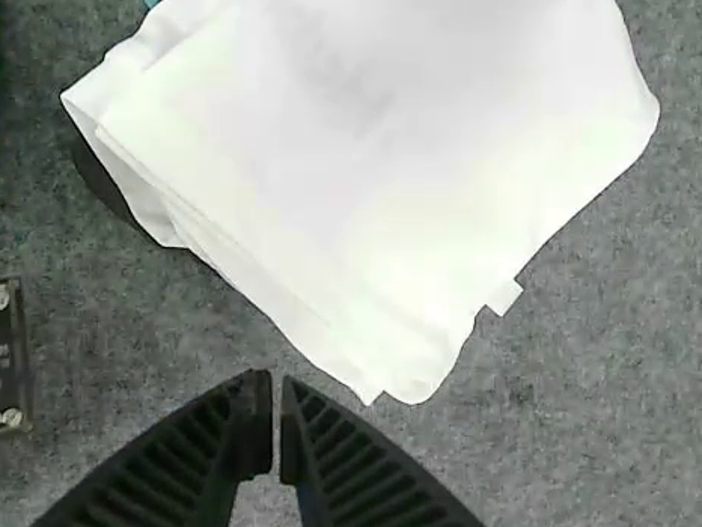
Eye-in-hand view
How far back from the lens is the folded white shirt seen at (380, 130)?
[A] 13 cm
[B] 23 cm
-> B
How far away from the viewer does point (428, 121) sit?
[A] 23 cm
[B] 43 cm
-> A
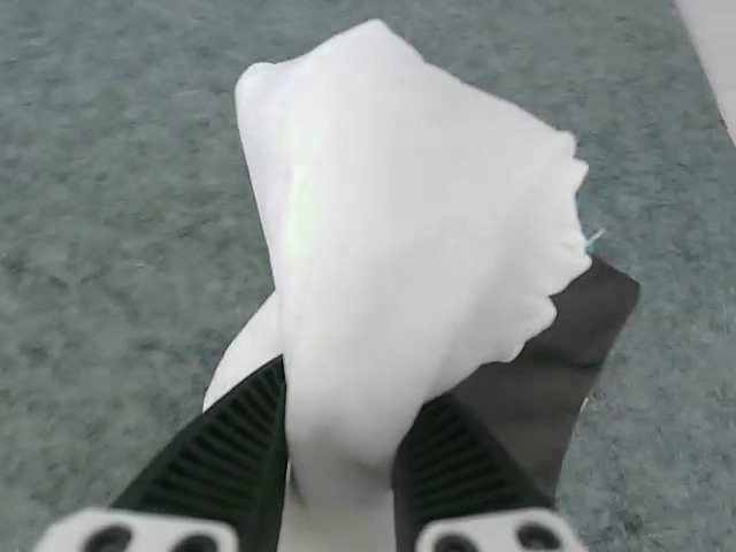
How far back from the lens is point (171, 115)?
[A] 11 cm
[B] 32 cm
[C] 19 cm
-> B
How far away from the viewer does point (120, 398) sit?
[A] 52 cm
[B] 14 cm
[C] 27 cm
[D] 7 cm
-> C
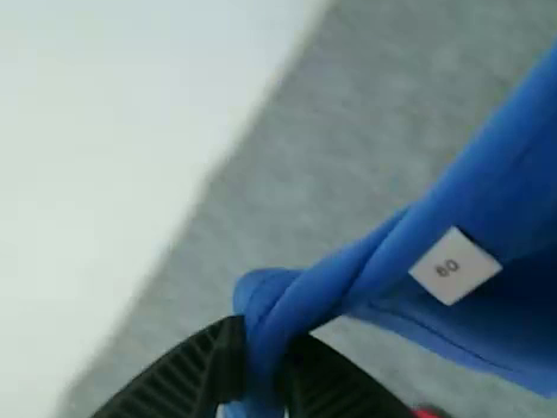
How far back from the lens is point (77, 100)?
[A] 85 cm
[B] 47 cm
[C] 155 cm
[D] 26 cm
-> B
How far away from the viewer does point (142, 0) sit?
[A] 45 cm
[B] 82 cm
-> A
